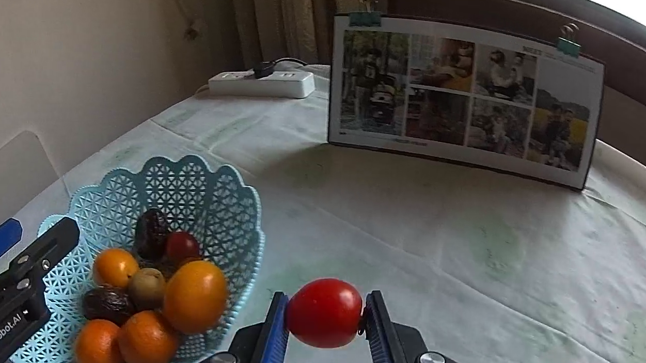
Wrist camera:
(1) If you index the photo as a matrix with rows counted from the top, does the red cherry tomato seen at (323, 313) sit in an earlier row than the white power strip? Format: JSON
Solution: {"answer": "no"}
(2) Sweeping your gaze down the frame from its upper edge, which would you notice first, the white power strip or the red cherry tomato seen at (323, 313)? Format: JSON
Solution: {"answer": "the white power strip"}
(3) Say the pale blue lattice basket seen at (202, 202) is blown rightward. Does it drift toward the edge or the middle of the image? Format: JSON
Solution: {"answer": "the middle"}
